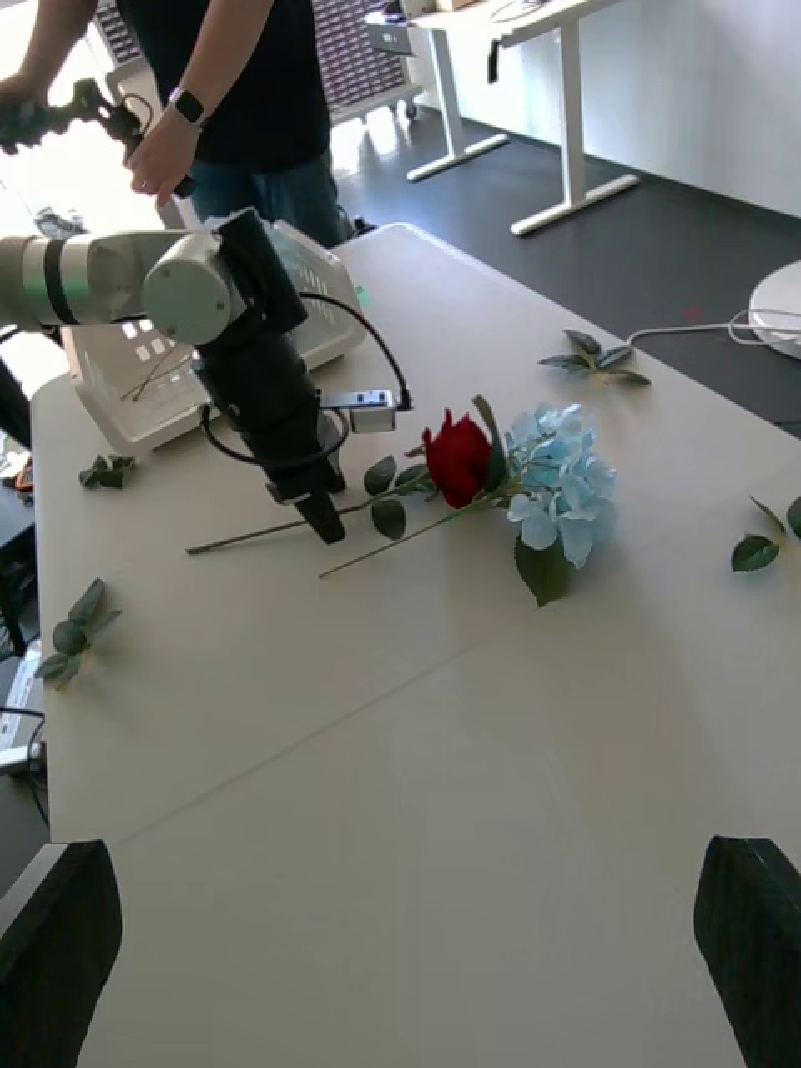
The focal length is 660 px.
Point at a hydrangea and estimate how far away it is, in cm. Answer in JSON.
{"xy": [554, 469], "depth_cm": 54.3}
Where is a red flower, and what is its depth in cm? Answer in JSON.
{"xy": [459, 461], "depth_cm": 60.6}
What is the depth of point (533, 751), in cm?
46.5
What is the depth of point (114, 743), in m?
0.560
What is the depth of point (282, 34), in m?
1.184
